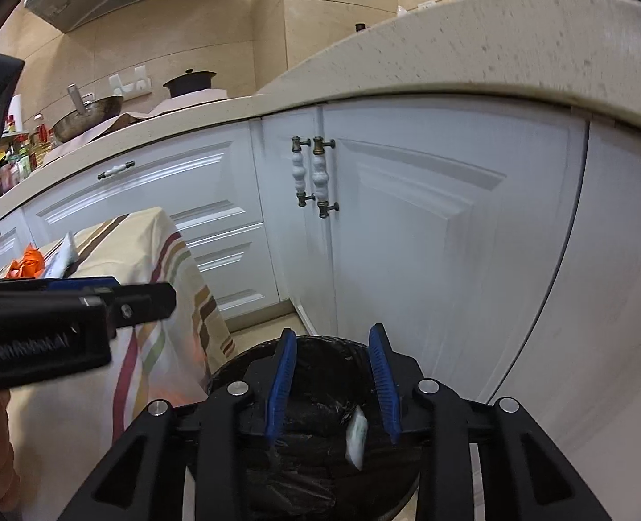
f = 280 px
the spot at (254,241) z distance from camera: 82.3cm
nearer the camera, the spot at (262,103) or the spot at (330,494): the spot at (330,494)
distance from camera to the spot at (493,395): 18.8cm
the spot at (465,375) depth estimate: 22.2cm
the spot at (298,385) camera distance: 37.0cm
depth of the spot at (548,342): 13.2cm
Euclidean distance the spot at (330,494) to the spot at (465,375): 21.2cm
